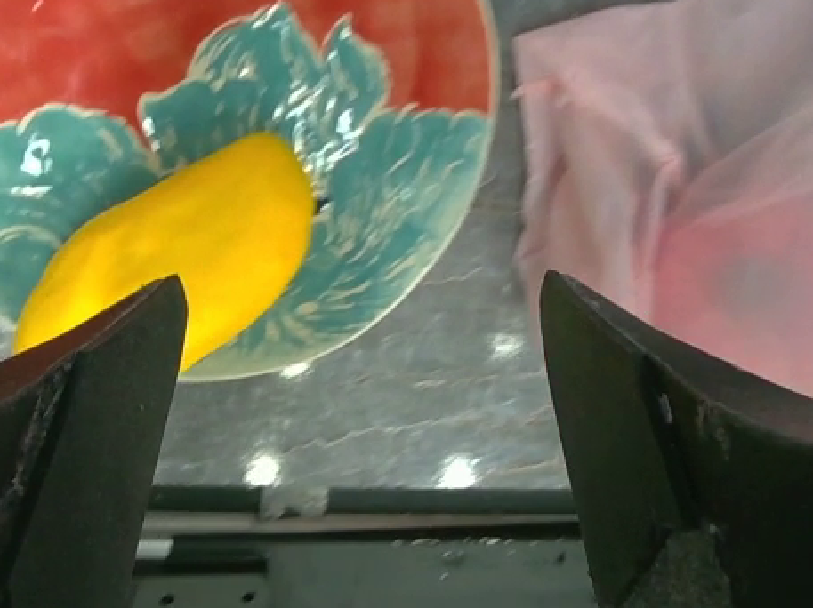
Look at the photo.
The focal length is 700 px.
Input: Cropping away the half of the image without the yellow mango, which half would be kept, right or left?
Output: left
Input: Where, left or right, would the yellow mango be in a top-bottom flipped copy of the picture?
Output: left
